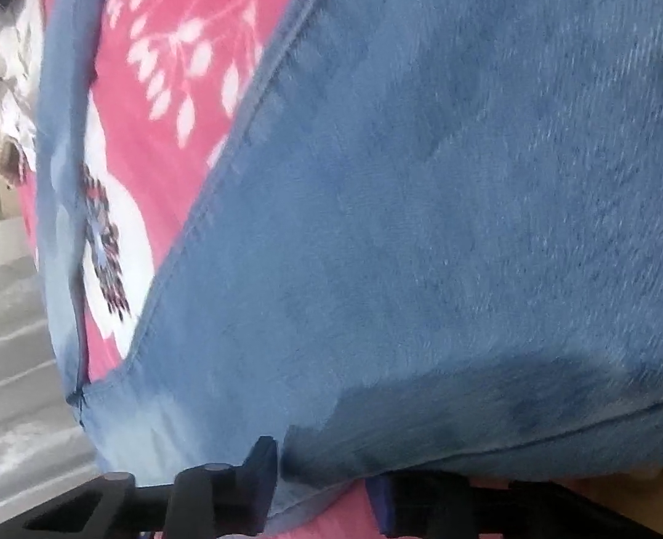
1. Would you say the surface at (213,220) or the surface at (579,298) is farther from the camera?
[A] the surface at (579,298) [B] the surface at (213,220)
B
2. In this picture, how far from the camera is the surface at (473,1)?
[A] 3.2 inches [B] 0.8 inches [C] 2.0 inches [D] 1.3 inches
A
3. How far is the surface at (413,233) from me, looking through this camera?
[A] 2.3 inches [B] 8.4 inches [C] 1.2 inches [D] 4.4 inches
D
4. By how much does the camera's distance to the surface at (159,50) exceed its distance to the surface at (574,218)?
[A] 4.3 inches [B] 6.7 inches [C] 2.7 inches
A
